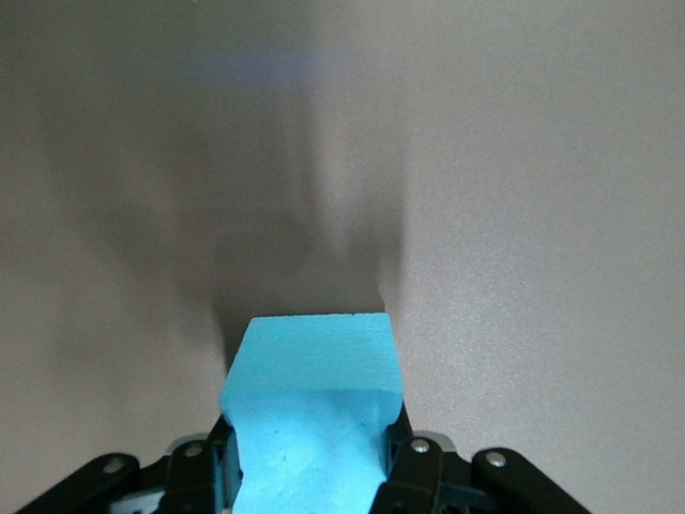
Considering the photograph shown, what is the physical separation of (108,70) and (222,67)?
0.048 m

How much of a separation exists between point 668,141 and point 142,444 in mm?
274

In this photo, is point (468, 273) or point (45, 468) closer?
point (468, 273)

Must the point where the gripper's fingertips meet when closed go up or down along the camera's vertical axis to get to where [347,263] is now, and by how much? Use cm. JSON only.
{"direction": "up", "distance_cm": 5.7}

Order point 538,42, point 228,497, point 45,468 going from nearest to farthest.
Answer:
1. point 228,497
2. point 538,42
3. point 45,468

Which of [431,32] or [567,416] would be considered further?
[567,416]

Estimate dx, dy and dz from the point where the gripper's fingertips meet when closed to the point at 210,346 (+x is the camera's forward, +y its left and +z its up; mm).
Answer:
(29, 52, 19)

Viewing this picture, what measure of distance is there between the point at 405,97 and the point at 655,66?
98 mm

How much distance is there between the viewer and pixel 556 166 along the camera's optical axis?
0.170 m

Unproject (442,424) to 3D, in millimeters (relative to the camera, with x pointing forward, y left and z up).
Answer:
(196, -47, -79)

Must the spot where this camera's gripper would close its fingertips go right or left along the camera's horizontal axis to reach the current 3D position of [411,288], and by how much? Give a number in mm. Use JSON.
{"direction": "right", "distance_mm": 40}

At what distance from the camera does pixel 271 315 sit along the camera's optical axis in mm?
189

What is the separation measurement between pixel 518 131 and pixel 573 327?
0.295ft

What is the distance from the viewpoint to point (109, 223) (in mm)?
183

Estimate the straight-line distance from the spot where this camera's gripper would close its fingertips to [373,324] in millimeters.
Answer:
40

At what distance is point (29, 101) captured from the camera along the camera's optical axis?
0.173m

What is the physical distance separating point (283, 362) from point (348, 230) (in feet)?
0.211

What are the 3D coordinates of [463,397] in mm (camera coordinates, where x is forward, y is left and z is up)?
(193, -56, -65)

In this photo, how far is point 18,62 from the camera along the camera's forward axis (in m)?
0.170

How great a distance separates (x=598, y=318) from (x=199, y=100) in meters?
0.197

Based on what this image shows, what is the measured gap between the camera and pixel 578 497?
0.662 feet

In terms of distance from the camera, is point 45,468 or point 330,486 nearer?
point 330,486

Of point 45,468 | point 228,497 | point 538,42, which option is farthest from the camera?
point 45,468

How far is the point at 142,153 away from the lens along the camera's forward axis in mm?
176

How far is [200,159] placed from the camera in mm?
175

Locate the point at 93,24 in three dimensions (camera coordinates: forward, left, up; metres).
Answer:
(0.166, 0.101, 0.095)

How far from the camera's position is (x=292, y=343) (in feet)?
0.510
